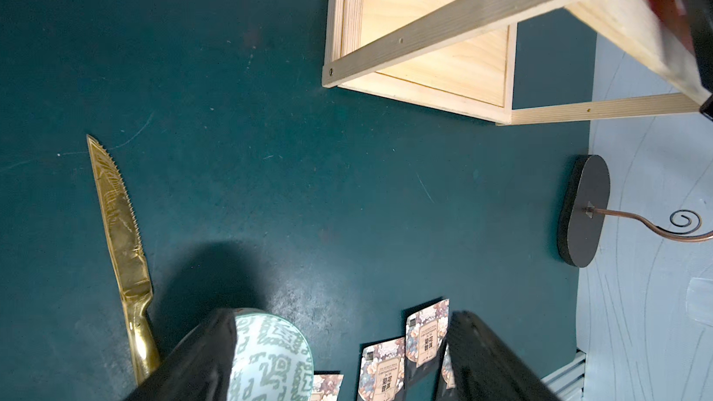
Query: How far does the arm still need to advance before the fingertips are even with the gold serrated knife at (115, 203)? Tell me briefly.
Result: Looks like 11.2 cm.
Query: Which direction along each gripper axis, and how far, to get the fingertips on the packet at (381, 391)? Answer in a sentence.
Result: Measured from the fingertips in gripper coordinates, the packet at (381, 391) lies 4.4 cm to the right, 28.6 cm down and 12.7 cm forward.
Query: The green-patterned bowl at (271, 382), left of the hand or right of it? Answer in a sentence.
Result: I'm going with left.
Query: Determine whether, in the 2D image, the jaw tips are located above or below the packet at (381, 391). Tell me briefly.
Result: In the 2D image, the jaw tips are above the packet at (381, 391).
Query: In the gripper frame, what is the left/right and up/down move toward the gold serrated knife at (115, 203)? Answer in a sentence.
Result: Shift 16.3 cm to the left and 3.0 cm down.
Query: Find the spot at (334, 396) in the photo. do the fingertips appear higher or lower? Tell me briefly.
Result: The fingertips are higher in the photo.
